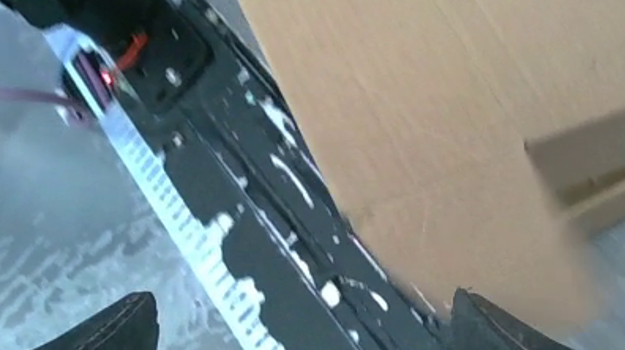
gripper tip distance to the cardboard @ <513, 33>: 112 mm
